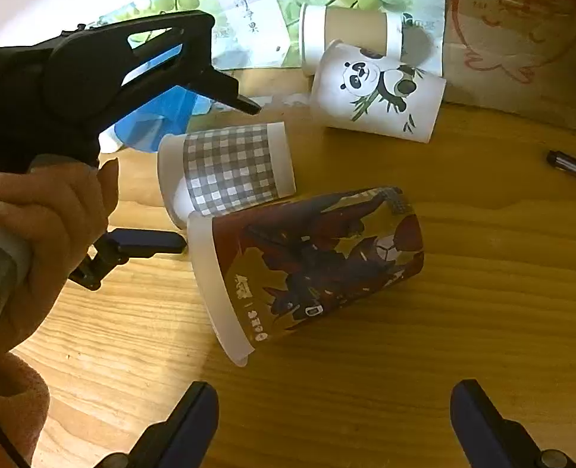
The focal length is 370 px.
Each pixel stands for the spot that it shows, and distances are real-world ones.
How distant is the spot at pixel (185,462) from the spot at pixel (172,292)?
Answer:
19.1 cm
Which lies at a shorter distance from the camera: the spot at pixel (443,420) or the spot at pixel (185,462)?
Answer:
the spot at pixel (185,462)
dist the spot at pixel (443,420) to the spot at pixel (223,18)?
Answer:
40.4 cm
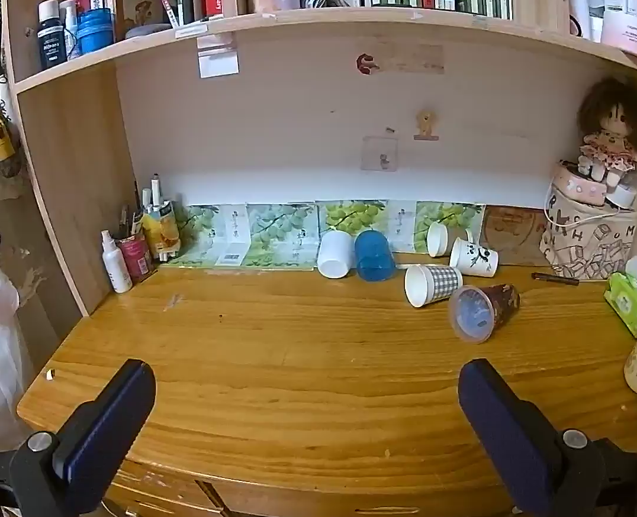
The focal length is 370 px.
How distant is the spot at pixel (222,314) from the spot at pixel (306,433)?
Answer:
27.7 cm
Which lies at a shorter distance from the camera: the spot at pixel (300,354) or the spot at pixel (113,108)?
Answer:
the spot at pixel (300,354)
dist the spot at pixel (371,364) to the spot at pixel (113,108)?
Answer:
70.9 cm
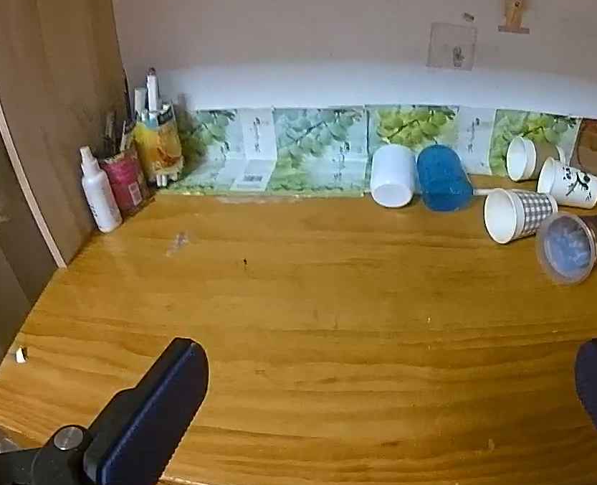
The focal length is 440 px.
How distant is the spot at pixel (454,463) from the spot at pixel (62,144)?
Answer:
61.4 cm
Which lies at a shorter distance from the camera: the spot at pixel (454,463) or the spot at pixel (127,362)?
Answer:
the spot at pixel (454,463)
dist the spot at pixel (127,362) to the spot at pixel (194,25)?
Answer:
49.7 cm
